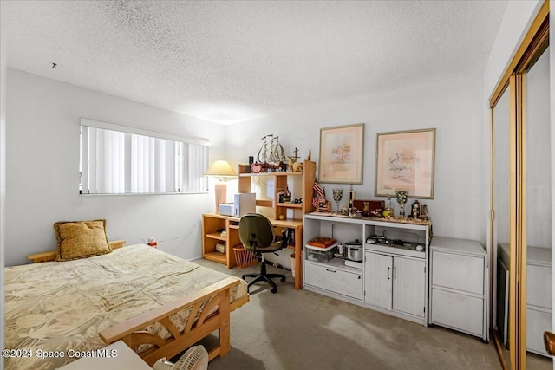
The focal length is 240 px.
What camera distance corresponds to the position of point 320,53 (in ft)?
6.87

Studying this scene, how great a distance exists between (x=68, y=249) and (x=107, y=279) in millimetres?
903

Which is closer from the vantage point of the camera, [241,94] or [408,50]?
[408,50]

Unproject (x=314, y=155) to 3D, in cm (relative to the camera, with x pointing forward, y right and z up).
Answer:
(354, 54, 43)

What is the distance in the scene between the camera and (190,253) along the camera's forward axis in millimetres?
4043

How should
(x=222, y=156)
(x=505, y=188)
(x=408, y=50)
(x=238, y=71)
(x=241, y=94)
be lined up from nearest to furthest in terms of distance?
(x=505, y=188) < (x=408, y=50) < (x=238, y=71) < (x=241, y=94) < (x=222, y=156)

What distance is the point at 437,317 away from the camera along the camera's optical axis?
7.23 feet

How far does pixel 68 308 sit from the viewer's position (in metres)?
1.58

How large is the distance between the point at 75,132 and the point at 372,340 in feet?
12.4

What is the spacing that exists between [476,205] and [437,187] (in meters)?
0.38

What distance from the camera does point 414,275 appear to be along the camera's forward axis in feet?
7.59

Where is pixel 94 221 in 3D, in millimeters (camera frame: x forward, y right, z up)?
(2898, -2199, -439)

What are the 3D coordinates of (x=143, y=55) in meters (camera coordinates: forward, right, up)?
(2.16, -1.20, 1.16)

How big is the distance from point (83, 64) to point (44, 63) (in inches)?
14.3

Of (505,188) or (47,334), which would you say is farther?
(505,188)

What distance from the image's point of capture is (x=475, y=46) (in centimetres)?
197

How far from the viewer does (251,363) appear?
5.78ft

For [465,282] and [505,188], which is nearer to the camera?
[505,188]

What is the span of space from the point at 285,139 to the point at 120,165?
2367mm

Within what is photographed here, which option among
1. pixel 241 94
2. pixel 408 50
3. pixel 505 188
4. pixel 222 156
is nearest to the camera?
pixel 505 188

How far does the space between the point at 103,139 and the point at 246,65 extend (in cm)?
211

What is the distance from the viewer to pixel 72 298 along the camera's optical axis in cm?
170

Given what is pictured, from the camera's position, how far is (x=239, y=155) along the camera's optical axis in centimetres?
443
